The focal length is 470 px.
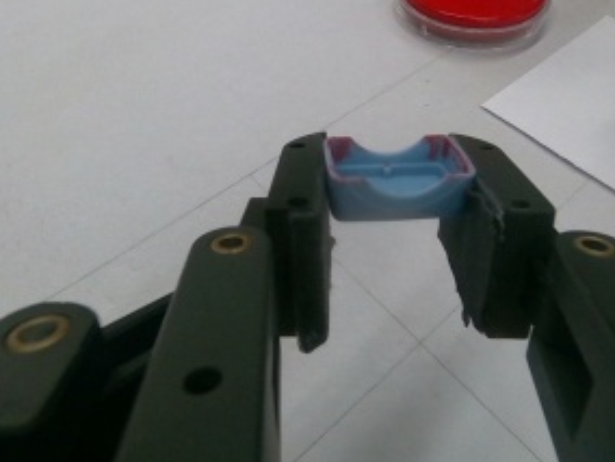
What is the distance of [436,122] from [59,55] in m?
0.187

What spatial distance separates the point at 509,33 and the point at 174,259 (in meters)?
0.184

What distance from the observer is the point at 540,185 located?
0.173m

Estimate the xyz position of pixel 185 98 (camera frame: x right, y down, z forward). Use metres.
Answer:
(-0.055, -0.060, 0.217)

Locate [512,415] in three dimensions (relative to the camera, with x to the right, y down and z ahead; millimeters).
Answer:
(58, 53, 130)

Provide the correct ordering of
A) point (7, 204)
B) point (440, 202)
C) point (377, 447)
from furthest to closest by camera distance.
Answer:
point (7, 204) > point (377, 447) > point (440, 202)

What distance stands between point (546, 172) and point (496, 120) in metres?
0.033

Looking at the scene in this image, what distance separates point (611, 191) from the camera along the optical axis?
169mm

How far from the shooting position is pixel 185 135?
0.670 feet

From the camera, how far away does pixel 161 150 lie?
200 mm

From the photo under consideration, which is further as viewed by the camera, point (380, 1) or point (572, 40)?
point (380, 1)

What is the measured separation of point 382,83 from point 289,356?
0.133 m

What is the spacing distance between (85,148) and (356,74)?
12.2 cm

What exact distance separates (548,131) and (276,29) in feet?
0.474

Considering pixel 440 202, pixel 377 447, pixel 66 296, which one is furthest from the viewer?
pixel 66 296

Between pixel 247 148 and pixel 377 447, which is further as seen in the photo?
pixel 247 148

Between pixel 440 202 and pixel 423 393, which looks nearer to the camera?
pixel 440 202

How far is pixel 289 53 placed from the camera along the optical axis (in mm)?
232

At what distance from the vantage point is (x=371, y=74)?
0.715 feet

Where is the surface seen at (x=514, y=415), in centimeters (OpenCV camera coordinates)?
(5.9, 5.3, 12.9)

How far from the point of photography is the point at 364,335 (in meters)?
0.148

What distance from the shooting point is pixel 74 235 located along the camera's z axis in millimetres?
179

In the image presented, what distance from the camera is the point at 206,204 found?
182 mm
